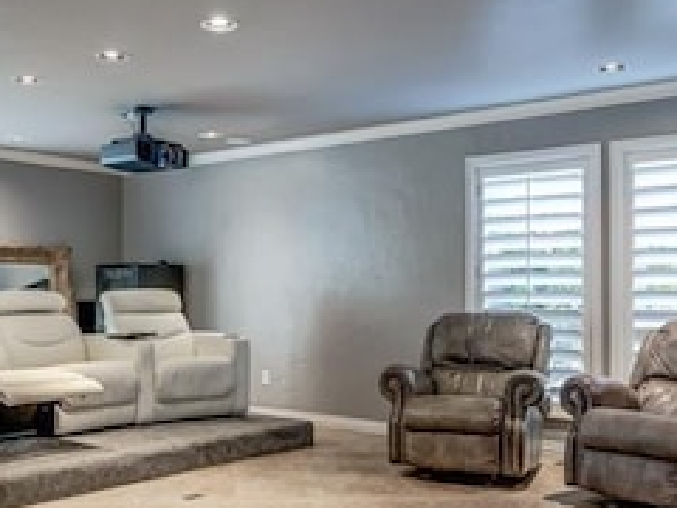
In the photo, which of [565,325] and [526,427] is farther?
[565,325]

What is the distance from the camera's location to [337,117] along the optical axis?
20.1 feet

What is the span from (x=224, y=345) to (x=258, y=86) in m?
2.02

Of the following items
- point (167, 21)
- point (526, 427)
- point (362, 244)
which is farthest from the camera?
point (362, 244)

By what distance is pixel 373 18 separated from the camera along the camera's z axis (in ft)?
12.7

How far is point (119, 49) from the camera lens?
4.23m

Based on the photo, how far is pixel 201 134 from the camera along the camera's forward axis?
6.55 m

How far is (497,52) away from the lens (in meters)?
4.50

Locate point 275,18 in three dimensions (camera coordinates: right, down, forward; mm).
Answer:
(-304, -1056, 3818)

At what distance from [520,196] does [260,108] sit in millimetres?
1864

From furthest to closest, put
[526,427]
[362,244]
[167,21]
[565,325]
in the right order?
[362,244]
[565,325]
[526,427]
[167,21]

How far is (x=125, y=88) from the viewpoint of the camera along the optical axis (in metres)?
5.04

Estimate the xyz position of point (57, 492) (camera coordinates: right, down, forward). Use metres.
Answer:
(-1.49, 1.26, 4.22)

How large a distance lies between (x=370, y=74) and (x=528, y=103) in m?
1.37

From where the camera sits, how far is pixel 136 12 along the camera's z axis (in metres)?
3.68

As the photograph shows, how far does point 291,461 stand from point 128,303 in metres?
1.87

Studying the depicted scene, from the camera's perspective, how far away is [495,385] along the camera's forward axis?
506cm

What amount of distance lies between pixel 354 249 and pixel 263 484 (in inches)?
97.6

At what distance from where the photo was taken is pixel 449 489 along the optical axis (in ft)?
15.2

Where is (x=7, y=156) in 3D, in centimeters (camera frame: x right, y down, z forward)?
(-289, -84, 704)

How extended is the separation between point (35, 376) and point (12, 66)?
1835 millimetres

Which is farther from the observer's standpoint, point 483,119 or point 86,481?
point 483,119

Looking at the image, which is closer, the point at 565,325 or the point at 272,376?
the point at 565,325
